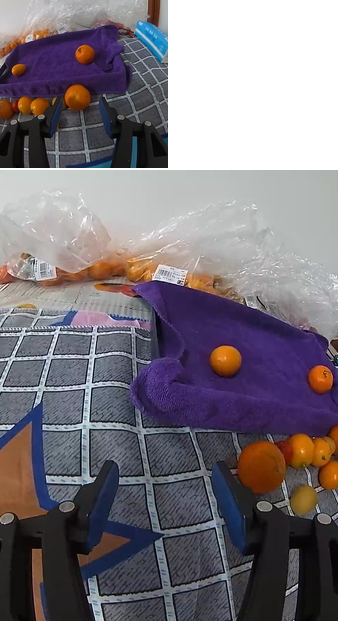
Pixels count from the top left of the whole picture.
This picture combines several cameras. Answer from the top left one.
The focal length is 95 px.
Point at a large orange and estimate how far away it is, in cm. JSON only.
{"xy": [77, 97], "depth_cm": 13.2}
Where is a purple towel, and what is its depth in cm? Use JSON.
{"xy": [54, 56], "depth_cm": 25.6}
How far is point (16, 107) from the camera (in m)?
0.142
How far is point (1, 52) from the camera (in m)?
0.329
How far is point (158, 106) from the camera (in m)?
0.106
